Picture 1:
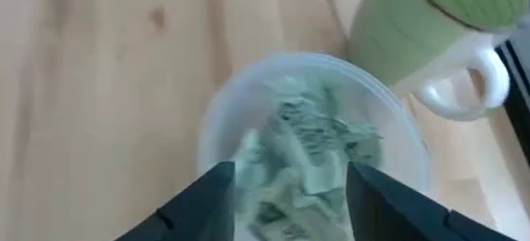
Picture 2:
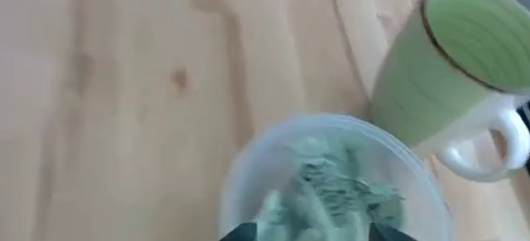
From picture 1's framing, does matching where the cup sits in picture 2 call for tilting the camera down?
no
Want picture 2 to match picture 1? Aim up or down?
down
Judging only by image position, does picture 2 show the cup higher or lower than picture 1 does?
lower
